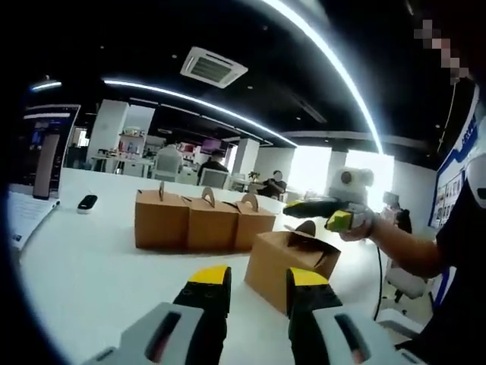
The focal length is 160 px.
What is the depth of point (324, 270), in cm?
17.5
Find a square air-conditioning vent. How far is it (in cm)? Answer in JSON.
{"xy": [205, 66], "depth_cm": 174.4}
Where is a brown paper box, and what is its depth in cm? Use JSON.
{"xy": [213, 218], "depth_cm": 28.0}
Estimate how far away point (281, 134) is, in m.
4.69
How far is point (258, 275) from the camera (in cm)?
20.0
